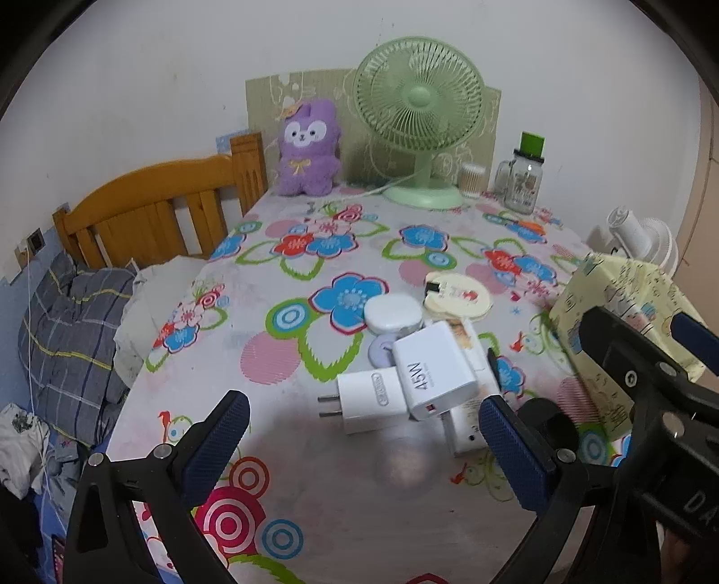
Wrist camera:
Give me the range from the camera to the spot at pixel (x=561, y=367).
about 21.9 centimeters
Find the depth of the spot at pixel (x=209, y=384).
about 20.7 centimeters
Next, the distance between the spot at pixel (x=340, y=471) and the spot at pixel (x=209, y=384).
about 13.3 centimeters
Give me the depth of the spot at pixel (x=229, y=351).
about 23.5 centimeters
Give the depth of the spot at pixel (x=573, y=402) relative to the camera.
about 18.9 centimeters
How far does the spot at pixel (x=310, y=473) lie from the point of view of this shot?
about 16.0 centimeters
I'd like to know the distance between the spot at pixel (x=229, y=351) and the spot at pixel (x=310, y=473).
about 13.6 centimeters
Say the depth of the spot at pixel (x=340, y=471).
about 16.2 centimeters
